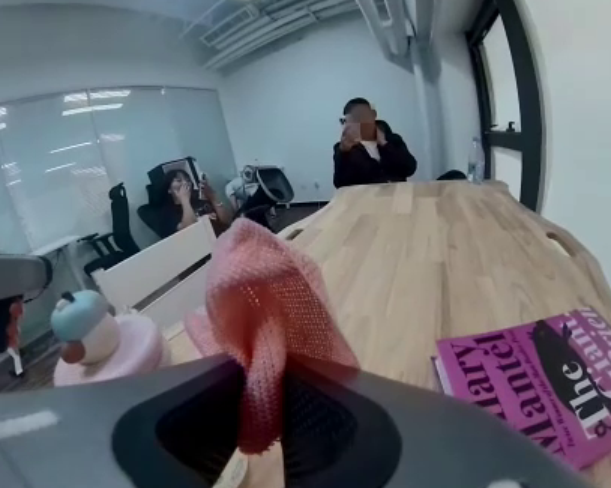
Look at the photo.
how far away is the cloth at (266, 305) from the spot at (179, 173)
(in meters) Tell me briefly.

Around 1.51 meters, point to point.

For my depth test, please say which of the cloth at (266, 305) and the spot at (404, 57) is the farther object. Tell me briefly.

The spot at (404, 57), by depth.

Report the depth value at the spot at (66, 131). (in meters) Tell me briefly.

1.49 meters, roughly.

